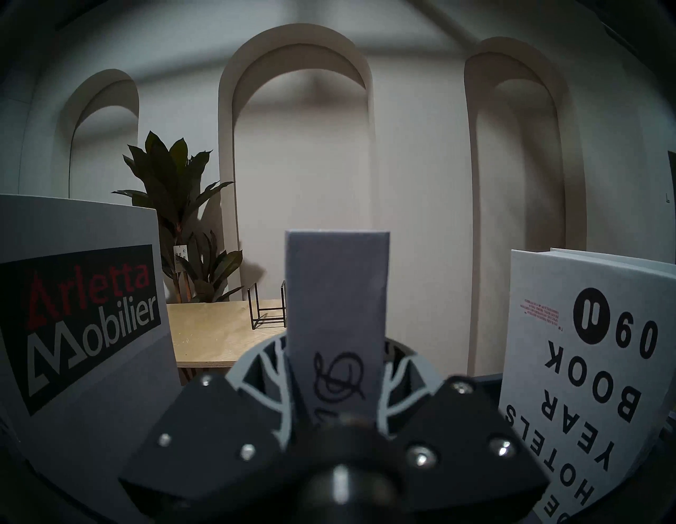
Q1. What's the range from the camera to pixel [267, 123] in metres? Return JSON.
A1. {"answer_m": 1.42}

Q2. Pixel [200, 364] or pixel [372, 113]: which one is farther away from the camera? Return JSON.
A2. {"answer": "pixel [372, 113]"}

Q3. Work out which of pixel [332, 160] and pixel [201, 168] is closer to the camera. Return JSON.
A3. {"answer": "pixel [201, 168]"}

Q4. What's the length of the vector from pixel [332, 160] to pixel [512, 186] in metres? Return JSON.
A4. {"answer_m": 1.11}

